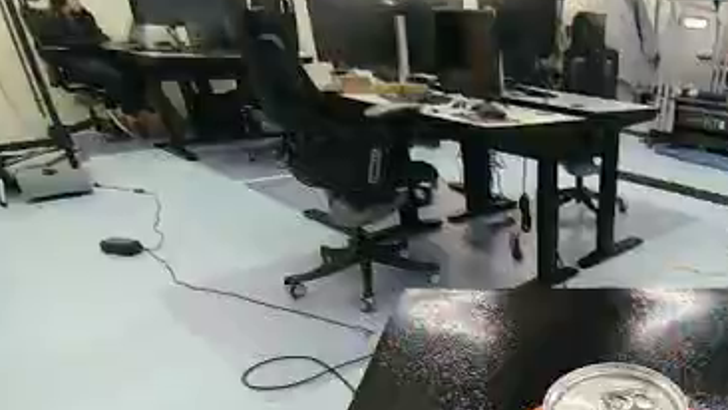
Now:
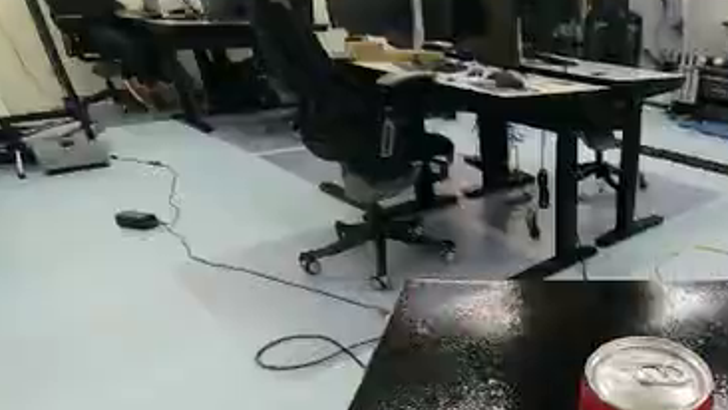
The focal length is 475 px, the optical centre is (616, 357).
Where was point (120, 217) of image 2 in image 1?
[105, 244]
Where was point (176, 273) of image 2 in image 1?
[161, 297]
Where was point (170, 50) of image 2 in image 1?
[154, 81]
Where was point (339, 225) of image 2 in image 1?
[324, 250]
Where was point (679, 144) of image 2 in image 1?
[656, 170]
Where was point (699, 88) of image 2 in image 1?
[675, 117]
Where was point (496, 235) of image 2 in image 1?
[480, 258]
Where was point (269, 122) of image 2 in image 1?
[253, 151]
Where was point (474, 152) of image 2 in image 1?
[458, 179]
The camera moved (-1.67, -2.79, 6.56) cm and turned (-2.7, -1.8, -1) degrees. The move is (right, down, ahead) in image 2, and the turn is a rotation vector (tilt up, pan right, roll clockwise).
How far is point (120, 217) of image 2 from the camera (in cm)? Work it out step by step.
In image 1: (105, 244)
Lens distortion: too large to triangulate
Depth by eye ≈ 222.6 cm
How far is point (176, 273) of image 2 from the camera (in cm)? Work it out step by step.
In image 1: (161, 297)
Lens distortion: too large to triangulate
Depth by eye ≈ 194.2 cm
